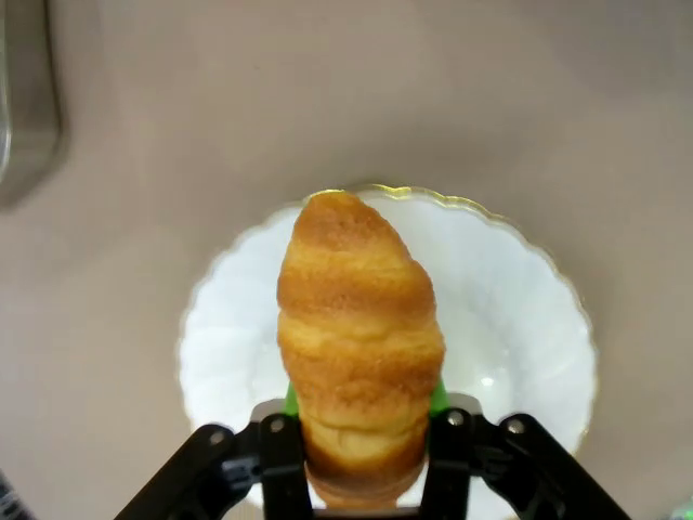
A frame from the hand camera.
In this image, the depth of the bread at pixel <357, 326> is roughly 4.4 in.
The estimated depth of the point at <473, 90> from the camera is 5.8 in.
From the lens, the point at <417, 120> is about 6.1 in away.
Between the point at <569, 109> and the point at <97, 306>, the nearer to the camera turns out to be the point at <569, 109>.
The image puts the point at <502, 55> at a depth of 5.5 in.
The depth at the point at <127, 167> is 7.2 in.
